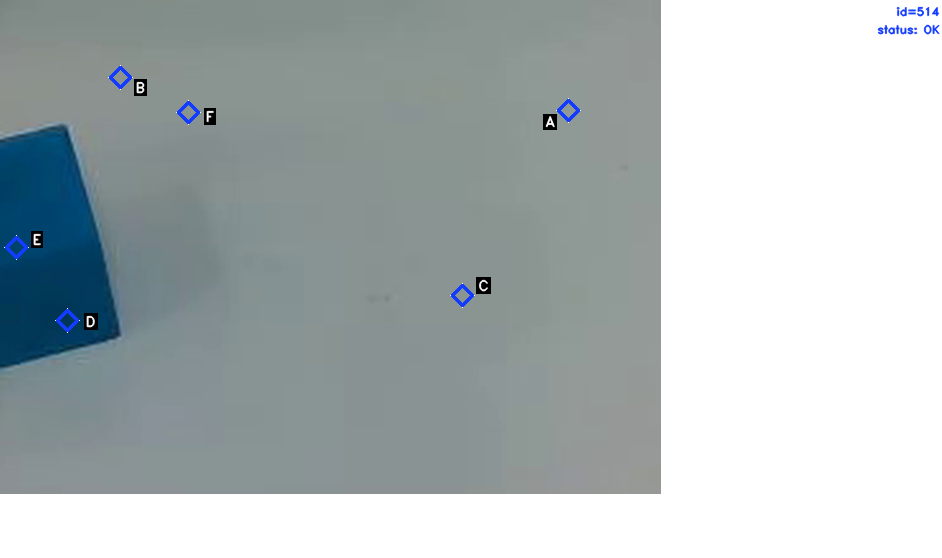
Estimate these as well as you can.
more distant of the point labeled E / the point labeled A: point labeled A
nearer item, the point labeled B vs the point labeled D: point labeled D
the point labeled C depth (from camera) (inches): 19
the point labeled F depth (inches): 21
